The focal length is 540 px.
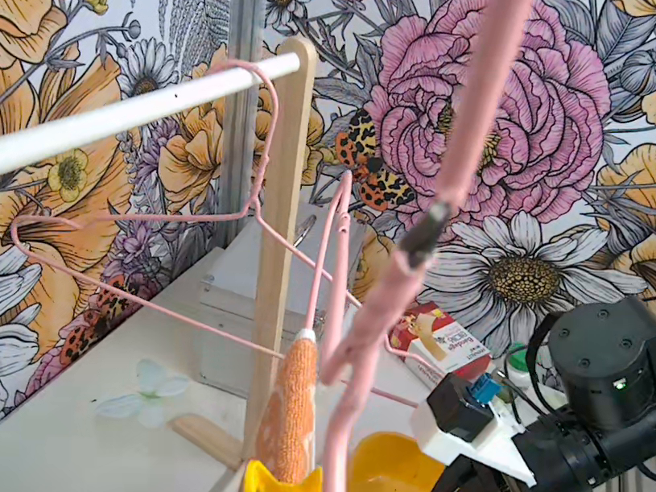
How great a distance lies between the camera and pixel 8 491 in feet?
1.883

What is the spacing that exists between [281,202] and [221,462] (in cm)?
34.7

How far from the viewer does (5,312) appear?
614mm

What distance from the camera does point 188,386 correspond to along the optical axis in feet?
2.388

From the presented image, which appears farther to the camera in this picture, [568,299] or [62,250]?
[568,299]

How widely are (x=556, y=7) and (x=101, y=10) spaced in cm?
54.0

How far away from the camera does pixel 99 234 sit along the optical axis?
28.30 inches

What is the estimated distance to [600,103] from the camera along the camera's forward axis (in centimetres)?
71.1

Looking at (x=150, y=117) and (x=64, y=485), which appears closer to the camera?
(x=150, y=117)

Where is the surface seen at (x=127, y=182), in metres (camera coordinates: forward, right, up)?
(0.737, -0.268, 0.078)

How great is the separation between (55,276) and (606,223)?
737mm

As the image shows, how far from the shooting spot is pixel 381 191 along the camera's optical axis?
2.918ft

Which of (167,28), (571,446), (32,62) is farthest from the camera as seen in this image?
(167,28)

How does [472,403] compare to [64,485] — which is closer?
[472,403]

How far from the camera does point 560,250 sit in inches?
31.70

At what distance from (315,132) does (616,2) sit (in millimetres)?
449

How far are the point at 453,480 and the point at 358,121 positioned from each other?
0.580 meters

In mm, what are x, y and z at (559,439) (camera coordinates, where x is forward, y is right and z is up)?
(376, 165, -129)

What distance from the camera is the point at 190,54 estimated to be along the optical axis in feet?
2.565

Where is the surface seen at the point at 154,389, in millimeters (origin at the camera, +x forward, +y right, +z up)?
(715, -231, -180)

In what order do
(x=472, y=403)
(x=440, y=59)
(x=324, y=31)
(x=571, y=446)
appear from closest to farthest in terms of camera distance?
1. (x=472, y=403)
2. (x=571, y=446)
3. (x=440, y=59)
4. (x=324, y=31)

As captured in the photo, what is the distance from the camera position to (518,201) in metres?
0.804

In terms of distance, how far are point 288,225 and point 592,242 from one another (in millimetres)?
528
